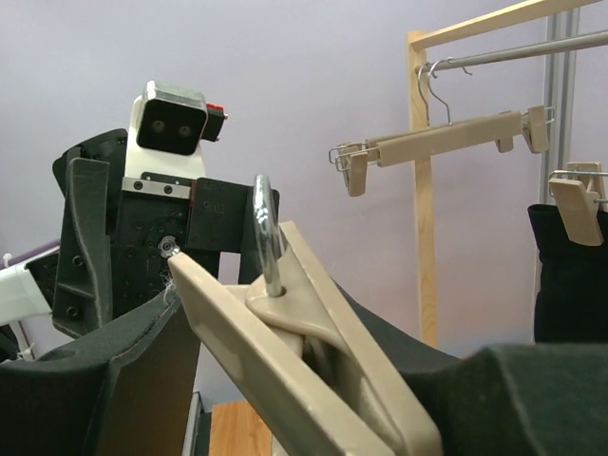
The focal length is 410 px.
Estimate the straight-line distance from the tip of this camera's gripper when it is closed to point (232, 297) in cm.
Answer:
6.4

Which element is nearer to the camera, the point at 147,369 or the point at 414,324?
the point at 147,369

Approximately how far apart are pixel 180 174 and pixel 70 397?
0.247 meters

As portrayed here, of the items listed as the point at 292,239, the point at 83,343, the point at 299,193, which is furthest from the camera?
the point at 299,193

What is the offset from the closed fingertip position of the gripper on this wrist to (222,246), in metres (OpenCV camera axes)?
(-0.041, -0.006, 0.137)

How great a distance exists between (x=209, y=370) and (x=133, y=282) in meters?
0.598

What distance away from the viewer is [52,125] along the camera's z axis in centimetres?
63.8

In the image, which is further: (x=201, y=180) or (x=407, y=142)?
(x=407, y=142)

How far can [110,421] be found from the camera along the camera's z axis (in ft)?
0.208

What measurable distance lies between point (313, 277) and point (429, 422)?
4.9 cm

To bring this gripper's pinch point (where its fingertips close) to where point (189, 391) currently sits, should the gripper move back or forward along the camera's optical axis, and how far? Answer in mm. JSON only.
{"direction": "back", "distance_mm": 27}

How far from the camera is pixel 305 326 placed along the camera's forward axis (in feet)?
0.274

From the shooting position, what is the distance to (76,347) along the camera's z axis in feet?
0.252

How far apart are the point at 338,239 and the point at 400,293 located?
0.560 ft

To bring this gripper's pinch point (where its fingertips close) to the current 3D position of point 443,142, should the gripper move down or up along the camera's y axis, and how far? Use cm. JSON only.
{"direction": "up", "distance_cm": 12.0}

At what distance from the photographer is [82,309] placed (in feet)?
0.738

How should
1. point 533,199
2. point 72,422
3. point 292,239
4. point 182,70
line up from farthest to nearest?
point 533,199 → point 182,70 → point 292,239 → point 72,422

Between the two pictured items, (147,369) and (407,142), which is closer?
(147,369)

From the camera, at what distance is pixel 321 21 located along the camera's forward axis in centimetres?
64.3

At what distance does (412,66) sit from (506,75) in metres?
0.273

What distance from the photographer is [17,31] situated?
593mm

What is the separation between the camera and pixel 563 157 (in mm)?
752

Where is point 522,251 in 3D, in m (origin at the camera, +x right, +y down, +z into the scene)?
(0.424, 0.045, 0.826)

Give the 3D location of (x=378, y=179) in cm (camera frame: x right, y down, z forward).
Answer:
(13.1, -8.7, 73.6)

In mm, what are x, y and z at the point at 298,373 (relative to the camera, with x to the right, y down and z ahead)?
(-1, 24, 67)

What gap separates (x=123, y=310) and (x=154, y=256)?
39mm

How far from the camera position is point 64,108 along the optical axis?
2.076 ft
